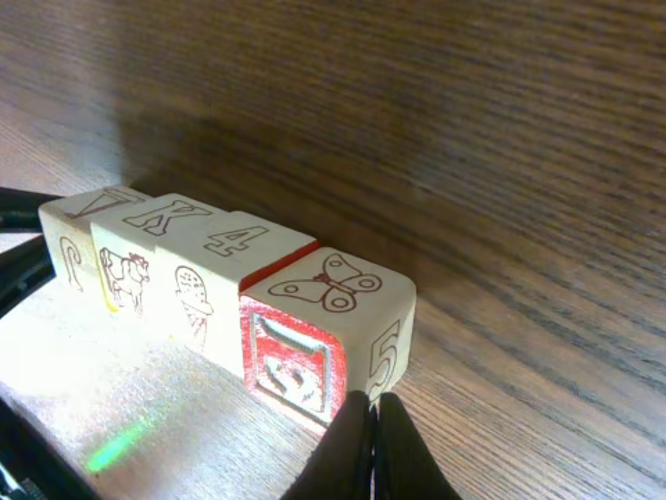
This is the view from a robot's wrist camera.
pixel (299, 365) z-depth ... 10 centimetres.
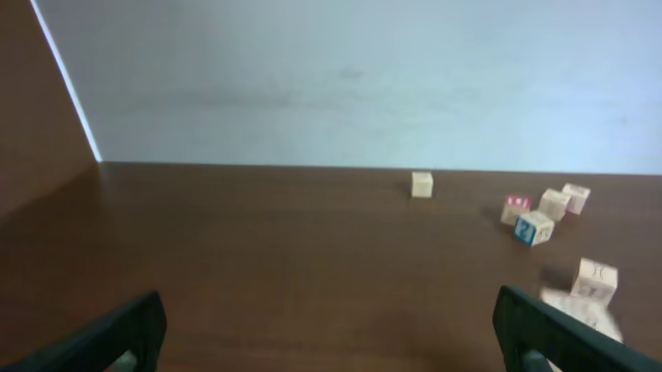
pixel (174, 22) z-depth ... 56 centimetres.
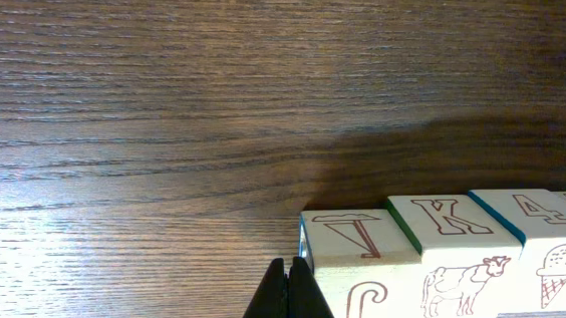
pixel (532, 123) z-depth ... 11 centimetres.
